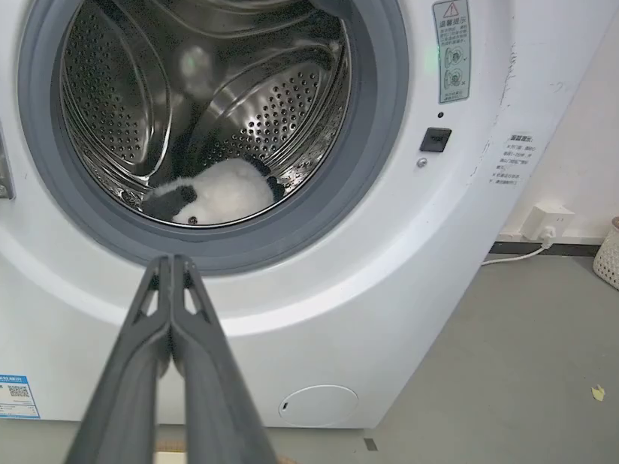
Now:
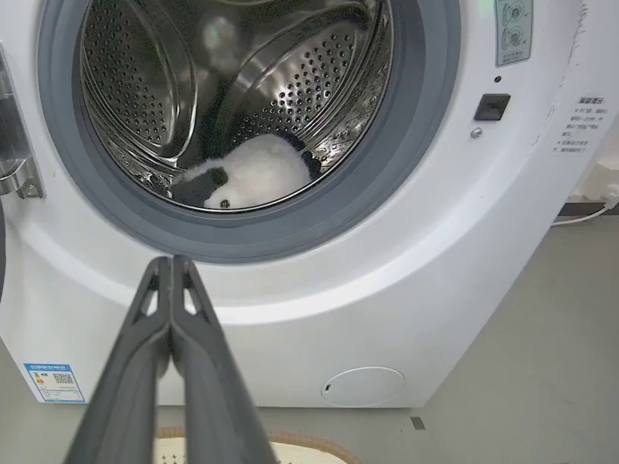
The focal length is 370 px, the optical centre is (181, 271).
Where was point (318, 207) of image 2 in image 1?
[280, 226]
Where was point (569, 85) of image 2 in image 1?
[502, 123]
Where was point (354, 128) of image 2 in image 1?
[316, 158]
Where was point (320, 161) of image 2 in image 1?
[284, 187]
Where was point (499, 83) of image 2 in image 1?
[442, 119]
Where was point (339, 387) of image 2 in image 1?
[296, 406]
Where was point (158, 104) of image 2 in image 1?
[134, 124]
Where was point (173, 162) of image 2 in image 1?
[144, 181]
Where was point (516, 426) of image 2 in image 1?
[462, 448]
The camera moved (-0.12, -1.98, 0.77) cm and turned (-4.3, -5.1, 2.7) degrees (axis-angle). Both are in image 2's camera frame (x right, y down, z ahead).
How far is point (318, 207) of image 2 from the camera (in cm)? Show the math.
Same point in image 1: (280, 226)
Lens distortion: small
With the camera's turn undone = (280, 226) rotated by (4.3, 5.1, -2.7) degrees = (315, 190)
Parallax in y = 190 − 207 = -17 px
Pixels from centre = 190 − 271 = -81 px
Depth = (focal length × move down − pixels from centre × move ahead) ÷ parallax = (370 × (-1.98) − (-81) × 0.77) ÷ (-17) = (-732.6 − (-62.37)) ÷ (-17) = -670.23 ÷ (-17) = 39.4 cm
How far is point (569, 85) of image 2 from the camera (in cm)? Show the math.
Same point in image 1: (502, 123)
Lens distortion: too large to triangulate
Depth by eye ≈ 26.9 cm
